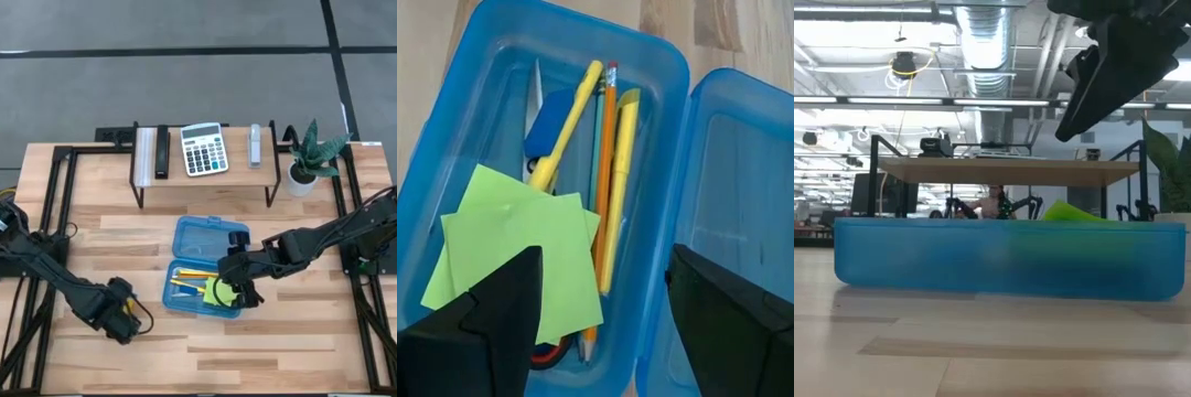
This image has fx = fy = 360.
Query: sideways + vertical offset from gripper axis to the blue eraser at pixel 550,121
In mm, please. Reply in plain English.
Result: Shift it 24 millimeters left and 22 millimeters up.
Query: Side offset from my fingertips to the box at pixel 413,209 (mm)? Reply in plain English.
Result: About 100 millimeters left.
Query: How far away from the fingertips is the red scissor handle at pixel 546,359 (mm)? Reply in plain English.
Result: roughly 114 millimeters
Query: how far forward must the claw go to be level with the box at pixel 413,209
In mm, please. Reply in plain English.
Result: Around 92 millimeters to go.
